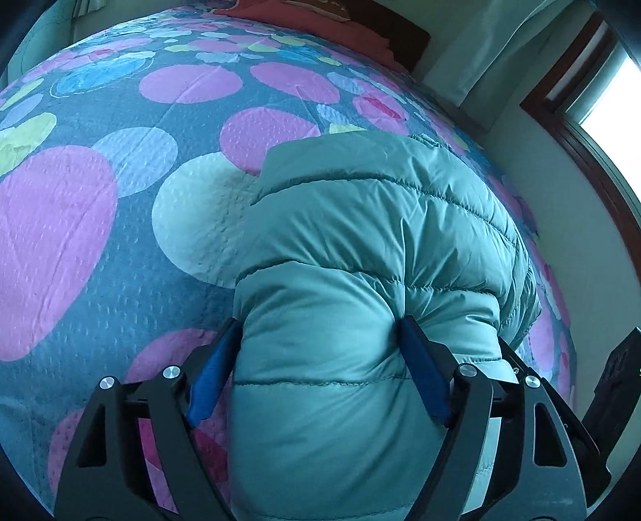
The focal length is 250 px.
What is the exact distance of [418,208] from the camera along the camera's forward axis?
0.371 feet

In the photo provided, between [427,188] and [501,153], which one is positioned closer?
[427,188]

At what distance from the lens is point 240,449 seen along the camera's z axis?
0.068 metres

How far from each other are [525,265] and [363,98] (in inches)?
15.46

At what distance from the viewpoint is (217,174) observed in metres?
0.166

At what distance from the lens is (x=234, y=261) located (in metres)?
0.139

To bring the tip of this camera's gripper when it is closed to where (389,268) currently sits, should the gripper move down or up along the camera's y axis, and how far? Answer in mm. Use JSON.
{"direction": "up", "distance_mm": 31}

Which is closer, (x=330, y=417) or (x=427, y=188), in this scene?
(x=330, y=417)

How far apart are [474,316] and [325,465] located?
103 millimetres

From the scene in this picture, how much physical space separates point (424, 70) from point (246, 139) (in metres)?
1.669

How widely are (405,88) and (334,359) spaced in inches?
37.02

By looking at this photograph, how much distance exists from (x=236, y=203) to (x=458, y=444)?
172 millimetres

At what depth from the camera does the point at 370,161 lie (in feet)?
0.390

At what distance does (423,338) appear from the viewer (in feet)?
0.292

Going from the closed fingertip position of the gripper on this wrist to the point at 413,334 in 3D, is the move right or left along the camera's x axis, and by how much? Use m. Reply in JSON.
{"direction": "right", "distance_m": 0.038}

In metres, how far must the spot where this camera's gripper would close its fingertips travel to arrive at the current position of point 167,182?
0.139

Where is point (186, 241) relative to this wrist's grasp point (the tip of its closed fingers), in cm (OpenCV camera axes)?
(-7.9, -4.5, 0.0)

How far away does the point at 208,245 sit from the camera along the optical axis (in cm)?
13.6

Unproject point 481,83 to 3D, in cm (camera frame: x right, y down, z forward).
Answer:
(57.0, -62.4, 56.7)

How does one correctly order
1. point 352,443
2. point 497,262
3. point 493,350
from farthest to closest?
point 497,262, point 493,350, point 352,443

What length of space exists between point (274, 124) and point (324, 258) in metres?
0.188

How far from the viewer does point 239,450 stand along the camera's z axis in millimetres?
68

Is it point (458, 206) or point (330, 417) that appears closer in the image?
point (330, 417)

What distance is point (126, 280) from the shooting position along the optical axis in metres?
0.102

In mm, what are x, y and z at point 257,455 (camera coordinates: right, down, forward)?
(-22, 68, 64)

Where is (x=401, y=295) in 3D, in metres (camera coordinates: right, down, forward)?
(0.037, 0.017, 0.107)

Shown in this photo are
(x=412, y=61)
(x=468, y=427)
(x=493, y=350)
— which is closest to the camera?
(x=468, y=427)
